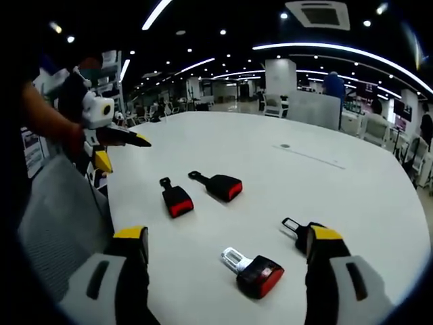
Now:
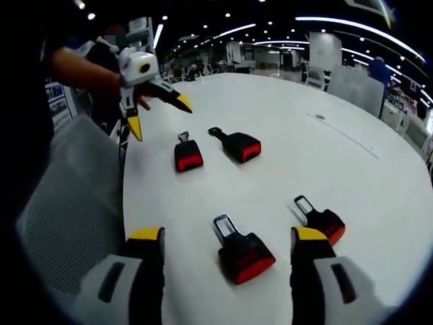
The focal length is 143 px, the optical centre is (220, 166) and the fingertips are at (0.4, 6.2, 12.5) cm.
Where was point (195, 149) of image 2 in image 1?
[184, 195]
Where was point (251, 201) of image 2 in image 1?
[246, 232]
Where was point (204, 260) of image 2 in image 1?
[225, 289]
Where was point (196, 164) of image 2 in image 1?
[188, 209]
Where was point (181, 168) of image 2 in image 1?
[174, 214]
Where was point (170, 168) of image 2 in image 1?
[163, 216]
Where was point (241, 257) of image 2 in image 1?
[257, 274]
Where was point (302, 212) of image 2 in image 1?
[291, 230]
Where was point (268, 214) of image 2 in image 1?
[264, 238]
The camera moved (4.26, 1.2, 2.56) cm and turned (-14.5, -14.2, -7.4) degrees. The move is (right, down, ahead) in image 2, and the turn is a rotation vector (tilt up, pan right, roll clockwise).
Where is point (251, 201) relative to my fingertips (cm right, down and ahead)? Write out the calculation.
Same point in image 1: (246, 232)
Lens distortion: small
Corrected for the turn = (246, 232) rotated by (14.5, 14.2, 7.4) degrees = (275, 200)
Shift in x = 275 - 251 = 24 px
Pixels from centre = 275 - 220 = 55 px
Depth = (focal length * move right - pixels from centre * move ahead) / shift = (143 * 4.26 - 55 * 2.56) / 24 = (609.18 - 140.8) / 24 = 468.38 / 24 = 19.5 cm
Right of the camera ~ 4.3 cm
Down from the camera ~ 5.0 cm
Offset = (right, down, depth) - fingertips = (4.3, 5.0, 19.5) - (0.4, 6.2, 12.5) = (3.9, -1.2, 7.0) cm
Between the fingers? no
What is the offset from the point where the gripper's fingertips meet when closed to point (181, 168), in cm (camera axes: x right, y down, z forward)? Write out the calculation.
Same point in image 1: (174, 214)
Lens distortion: too large to triangulate
Depth ~ 24.9 cm
Right of the camera ~ -7.0 cm
Down from the camera ~ 0.4 cm
Offset = (right, down, depth) - fingertips = (-7.0, 0.4, 24.9) - (0.4, 6.2, 12.5) = (-7.4, -5.8, 12.4) cm
Between the fingers? no
